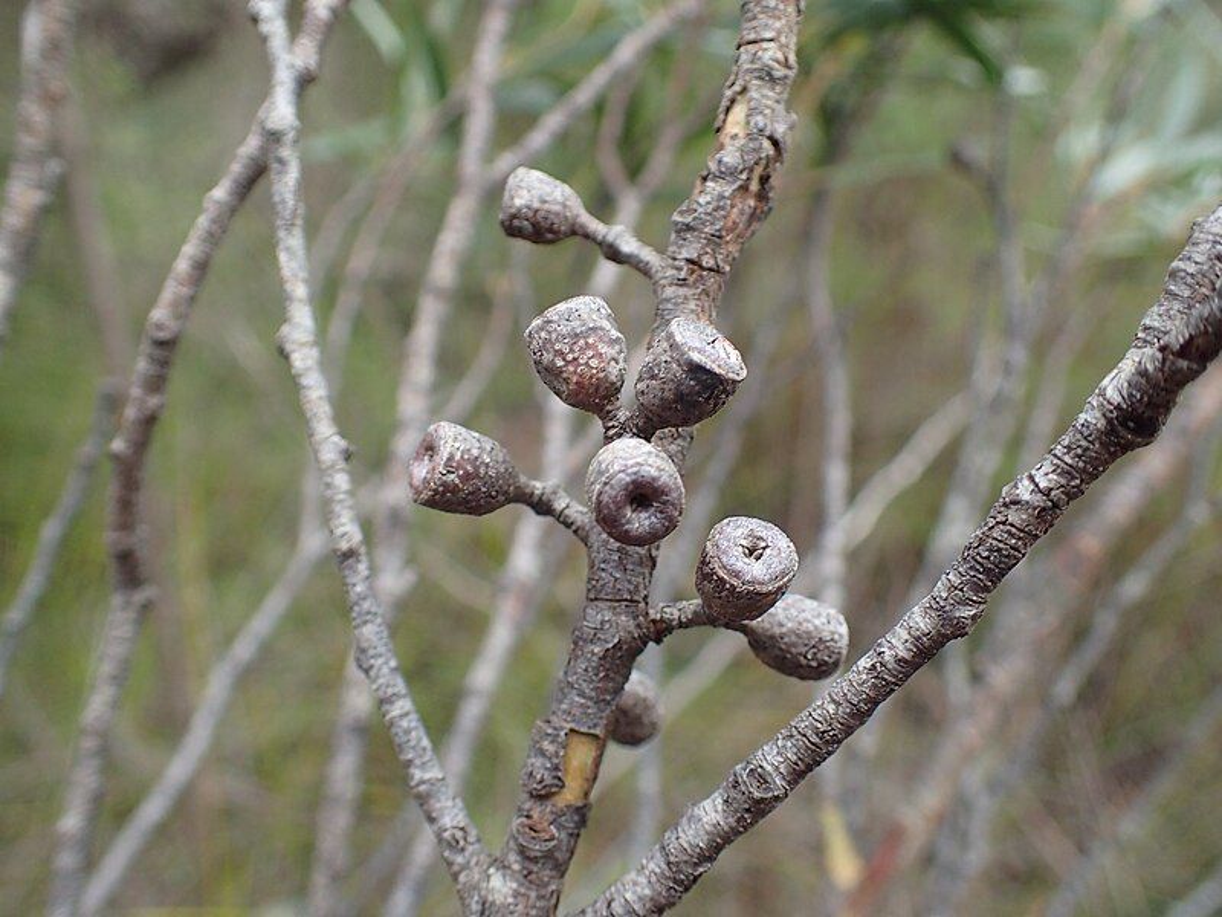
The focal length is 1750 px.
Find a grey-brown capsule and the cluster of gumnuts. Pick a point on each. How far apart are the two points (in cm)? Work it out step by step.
Grey-brown capsule: pixel (579, 353), depth ≈ 12.5 cm
Cluster of gumnuts: pixel (636, 462), depth ≈ 11.8 cm
Offset across the image ≈ 0.9 cm
Depth offset = 12.5 - 11.8 = 0.7 cm
Straight-line distance = √(offset across the image² + depth offset²) = √(0.9² + 0.7²) = 1.1 cm
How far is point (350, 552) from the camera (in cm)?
13.9
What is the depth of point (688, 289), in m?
0.135
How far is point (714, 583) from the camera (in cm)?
11.9
